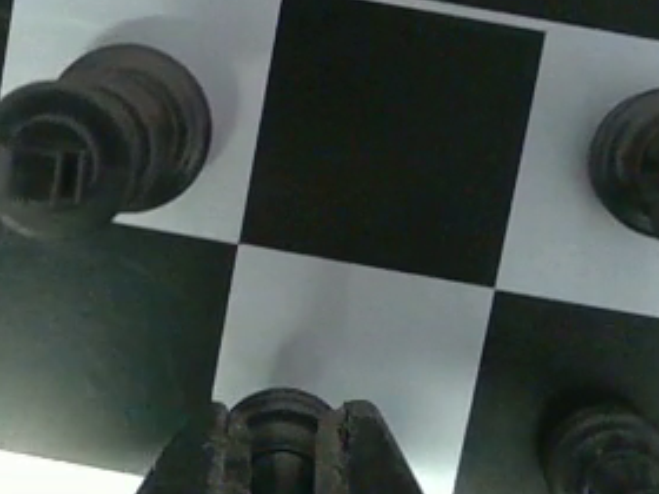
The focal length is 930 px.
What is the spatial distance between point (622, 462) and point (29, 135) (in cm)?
7.9

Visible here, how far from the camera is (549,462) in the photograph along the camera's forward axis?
117mm

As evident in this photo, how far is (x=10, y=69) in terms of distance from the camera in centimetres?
10.7

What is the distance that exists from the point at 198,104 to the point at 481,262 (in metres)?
0.04

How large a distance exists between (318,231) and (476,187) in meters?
0.02

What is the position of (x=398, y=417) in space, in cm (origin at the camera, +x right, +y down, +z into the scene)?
(0.8, 2.1, 11.8)

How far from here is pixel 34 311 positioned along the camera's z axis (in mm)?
114

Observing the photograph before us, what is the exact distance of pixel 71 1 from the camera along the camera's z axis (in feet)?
0.35

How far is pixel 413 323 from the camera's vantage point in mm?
116

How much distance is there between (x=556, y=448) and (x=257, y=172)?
0.05 metres

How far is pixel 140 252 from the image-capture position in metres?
0.11

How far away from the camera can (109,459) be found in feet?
0.39

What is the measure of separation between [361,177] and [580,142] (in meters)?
0.03

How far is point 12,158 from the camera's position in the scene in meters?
0.07

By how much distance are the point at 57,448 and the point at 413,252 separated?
5.1 centimetres

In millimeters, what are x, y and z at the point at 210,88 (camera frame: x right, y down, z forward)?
(-14, -19, 109)

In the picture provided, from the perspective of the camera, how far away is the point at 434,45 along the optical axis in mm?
108

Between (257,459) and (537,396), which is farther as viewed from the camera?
(537,396)

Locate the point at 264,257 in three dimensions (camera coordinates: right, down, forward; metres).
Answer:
(-0.008, 0.001, 0.113)
